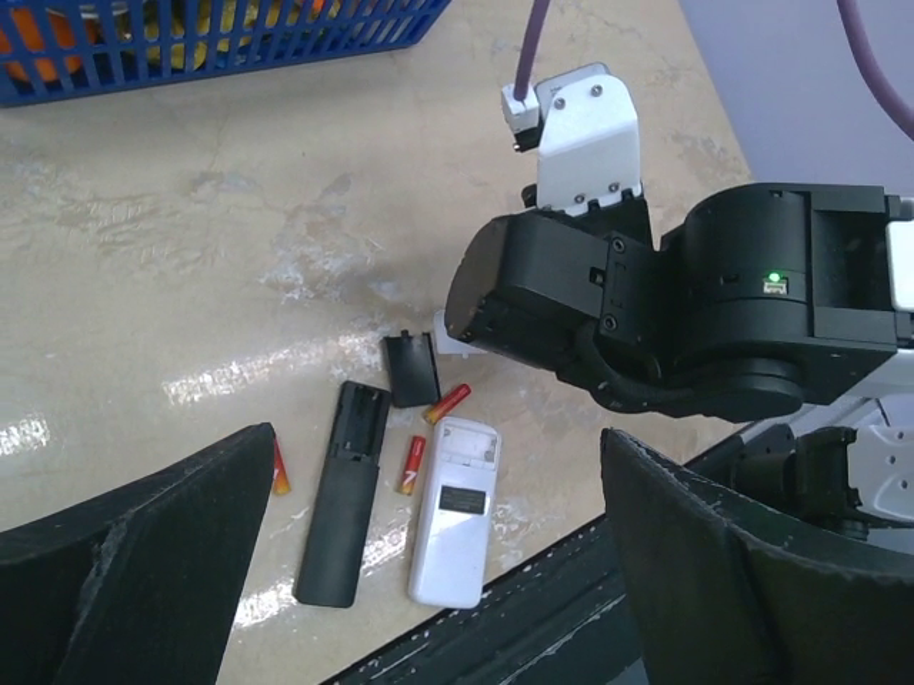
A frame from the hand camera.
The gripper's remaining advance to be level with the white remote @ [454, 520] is 9.4 cm.
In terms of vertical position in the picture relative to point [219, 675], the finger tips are further up.
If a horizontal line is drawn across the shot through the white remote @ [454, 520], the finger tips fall above it.
